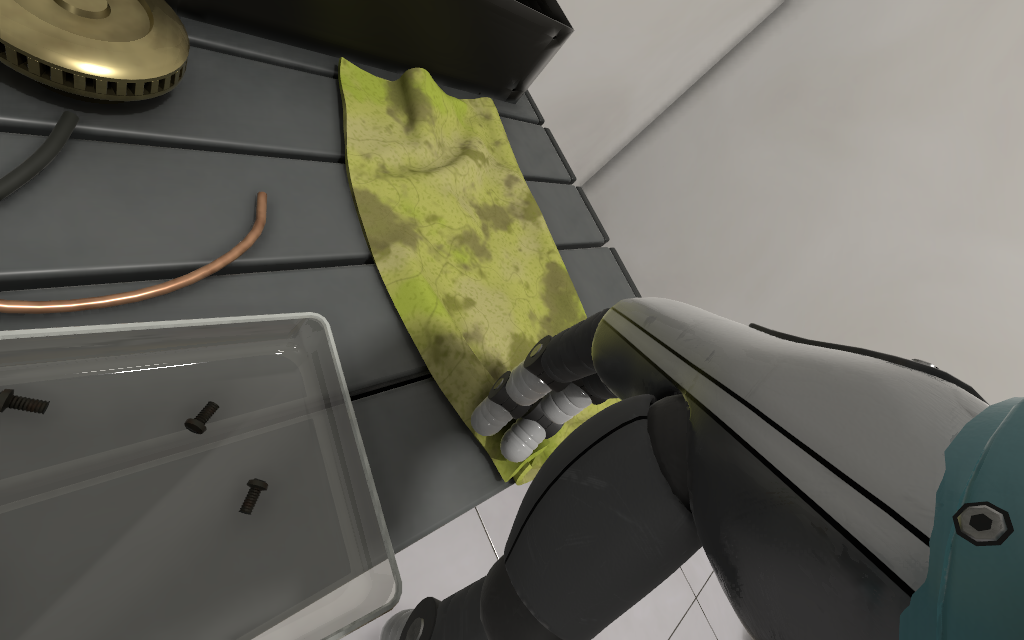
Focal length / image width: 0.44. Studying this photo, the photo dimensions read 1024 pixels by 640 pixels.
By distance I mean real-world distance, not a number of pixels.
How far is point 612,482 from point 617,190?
3.983 feet

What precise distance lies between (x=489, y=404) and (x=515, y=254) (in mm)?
118

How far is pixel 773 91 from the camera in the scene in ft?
3.093

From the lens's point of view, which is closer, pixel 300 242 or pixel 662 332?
pixel 662 332

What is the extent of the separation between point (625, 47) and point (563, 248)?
0.671 m

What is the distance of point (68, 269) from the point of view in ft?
0.481

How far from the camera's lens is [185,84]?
0.662 feet

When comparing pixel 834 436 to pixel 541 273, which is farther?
pixel 541 273

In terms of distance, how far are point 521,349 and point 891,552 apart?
0.200 metres

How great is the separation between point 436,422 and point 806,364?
0.158 meters

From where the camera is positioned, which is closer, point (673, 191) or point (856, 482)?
point (856, 482)

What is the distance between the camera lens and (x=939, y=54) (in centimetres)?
77.5

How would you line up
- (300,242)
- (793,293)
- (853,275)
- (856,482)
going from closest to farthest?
(856,482)
(300,242)
(853,275)
(793,293)

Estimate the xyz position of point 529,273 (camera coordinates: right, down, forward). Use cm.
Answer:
(1.1, -2.8, 28.2)

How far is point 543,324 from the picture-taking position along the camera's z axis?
268 millimetres

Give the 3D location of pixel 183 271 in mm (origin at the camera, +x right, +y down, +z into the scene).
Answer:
(-119, -18, 170)

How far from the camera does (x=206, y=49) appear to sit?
0.222 meters

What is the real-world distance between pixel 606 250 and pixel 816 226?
785 millimetres

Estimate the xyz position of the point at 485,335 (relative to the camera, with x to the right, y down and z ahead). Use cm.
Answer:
(-1.3, 0.8, 23.5)

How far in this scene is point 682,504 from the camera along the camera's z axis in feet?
0.254

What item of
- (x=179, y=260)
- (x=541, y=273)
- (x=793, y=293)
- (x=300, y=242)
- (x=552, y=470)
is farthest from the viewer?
(x=793, y=293)

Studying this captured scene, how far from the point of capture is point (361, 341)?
19.7 cm

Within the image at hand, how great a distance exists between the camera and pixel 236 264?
18.1 cm
